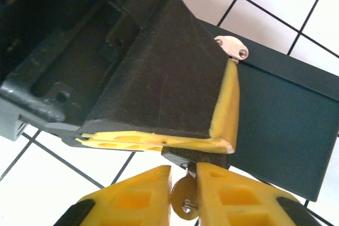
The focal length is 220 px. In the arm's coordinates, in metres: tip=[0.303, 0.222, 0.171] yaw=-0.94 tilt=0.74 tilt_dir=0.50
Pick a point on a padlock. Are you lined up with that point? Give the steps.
Padlock: pixel (192, 157)
Going straight down, the gripper lands at: (183, 175)
Offset right in the image ≈ 0.003 m
Offset up in the image ≈ 0.008 m
Image right, in the arm's axes = (cos(yaw), sin(yaw)) = (cos(-0.94), sin(-0.94)) = (0.590, -0.808)
Image up, in the arm's axes = (-sin(yaw), cos(yaw)) = (0.808, 0.590)
Move = offset right · image right + offset up · image up = 0.003 · (0.590, -0.808) + 0.008 · (0.808, 0.590) = (0.008, 0.002) m
Goal = tip + move = (0.303, 0.222) + (0.008, 0.002) = (0.311, 0.224) m
Distance to move = √(0.008² + 0.002²) = 0.008 m
Lined up (within 0.02 m)? 0.008 < 0.02, so yes
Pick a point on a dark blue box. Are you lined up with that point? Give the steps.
Dark blue box: pixel (285, 120)
Going straight down, the gripper lands at: (183, 175)
Offset right in the image ≈ 0.065 m
Offset up in the image ≈ 0.028 m
Image right, in the arm's axes = (cos(yaw), sin(yaw)) = (cos(-0.94), sin(-0.94)) = (0.590, -0.808)
Image up, in the arm's axes = (-sin(yaw), cos(yaw)) = (0.808, 0.590)
Move = offset right · image right + offset up · image up = 0.065 · (0.590, -0.808) + 0.028 · (0.808, 0.590) = (0.061, -0.036) m
Goal = tip + move = (0.303, 0.222) + (0.061, -0.036) = (0.364, 0.186) m
Distance to move = √(0.061² + (-0.036)²) = 0.071 m
Lined up (within 0.02 m)? 0.071 ≥ 0.02, so no
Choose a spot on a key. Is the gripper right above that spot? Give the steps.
Key: pixel (184, 203)
Going straight down, the gripper lands at: (183, 175)
Offset right in the image ≈ 0.000 m
Offset up in the image ≈ -0.011 m
Image right, in the arm's axes = (cos(yaw), sin(yaw)) = (cos(-0.94), sin(-0.94)) = (0.590, -0.808)
Image up, in the arm's axes = (-sin(yaw), cos(yaw)) = (0.808, 0.590)
Move = offset right · image right + offset up · image up = 0.000 · (0.590, -0.808) + (-0.011) · (0.808, 0.590) = (-0.009, -0.006) m
Goal = tip + move = (0.303, 0.222) + (-0.009, -0.006) = (0.294, 0.216) m
Distance to move = √((-0.009)² + (-0.006)²) = 0.011 m
Lined up (within 0.02 m)? 0.011 < 0.02, so yes
